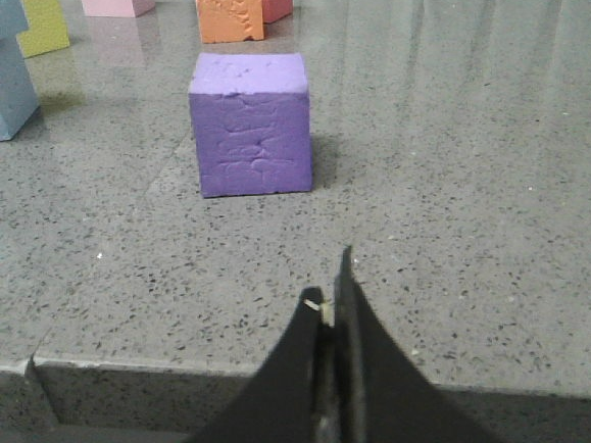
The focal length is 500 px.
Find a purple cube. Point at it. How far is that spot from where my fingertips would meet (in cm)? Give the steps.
Where the fingertips would meet: pixel (336, 324), depth ~ 11.7 cm
Purple cube: pixel (248, 100), depth ~ 24.4 cm
Forward = object depth - fingertip depth = 24.4 - 11.7 = 12.7 cm
Right of the fingertips ~ -3.9 cm
Down from the fingertips ~ -7.3 cm
Straight-line distance = sqrt(forward**2 + right**2 + down**2) = sqrt(12.7**2 + (-3.9)**2 + (-7.3)**2) = 15.2 cm
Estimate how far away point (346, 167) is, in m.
0.297
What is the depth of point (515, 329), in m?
0.193
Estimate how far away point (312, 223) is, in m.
0.251
